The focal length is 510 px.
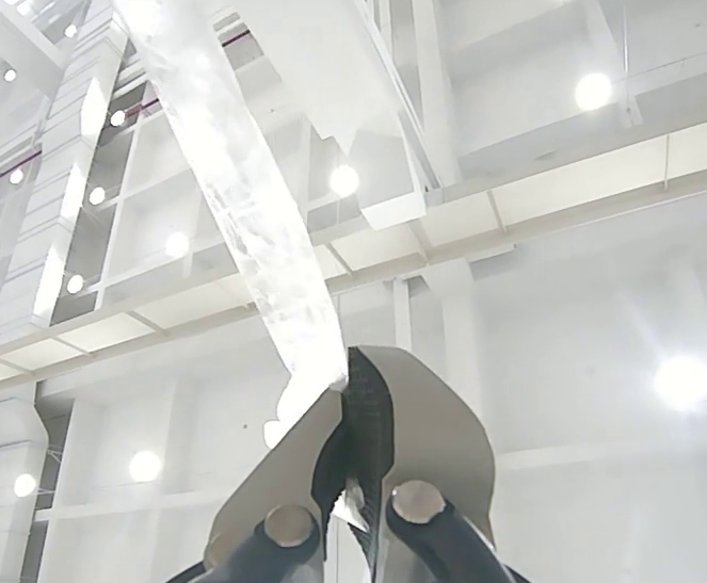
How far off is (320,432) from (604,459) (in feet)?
10.280

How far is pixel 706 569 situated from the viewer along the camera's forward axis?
238.7 centimetres

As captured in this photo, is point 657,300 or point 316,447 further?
point 657,300

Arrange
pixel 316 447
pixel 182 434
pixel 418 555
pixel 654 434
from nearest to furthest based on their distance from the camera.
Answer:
pixel 418 555
pixel 316 447
pixel 654 434
pixel 182 434

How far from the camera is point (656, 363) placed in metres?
2.884

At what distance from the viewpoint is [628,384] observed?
2.878 metres

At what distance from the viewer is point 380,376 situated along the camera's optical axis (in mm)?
108

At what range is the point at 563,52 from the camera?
3.825 meters

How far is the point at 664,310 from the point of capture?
3001mm

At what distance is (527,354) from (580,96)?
1867 millimetres

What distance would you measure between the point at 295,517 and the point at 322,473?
0.015 meters

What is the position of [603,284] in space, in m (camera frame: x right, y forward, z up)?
(1.550, 3.190, 0.017)

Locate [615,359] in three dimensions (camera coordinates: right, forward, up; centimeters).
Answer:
(154.4, 296.4, -43.1)

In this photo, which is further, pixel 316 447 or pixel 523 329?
pixel 523 329

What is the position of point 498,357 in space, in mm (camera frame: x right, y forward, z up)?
(903, 3227, -461)

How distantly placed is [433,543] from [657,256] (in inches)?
142.01

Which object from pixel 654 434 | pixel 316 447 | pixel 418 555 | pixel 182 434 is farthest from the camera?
pixel 182 434

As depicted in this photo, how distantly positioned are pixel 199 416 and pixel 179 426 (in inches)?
7.23

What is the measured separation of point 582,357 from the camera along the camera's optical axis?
302.8 centimetres

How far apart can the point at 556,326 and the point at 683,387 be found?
30.99 inches

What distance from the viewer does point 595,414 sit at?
112.84 inches

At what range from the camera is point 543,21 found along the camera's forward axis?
3.968 meters
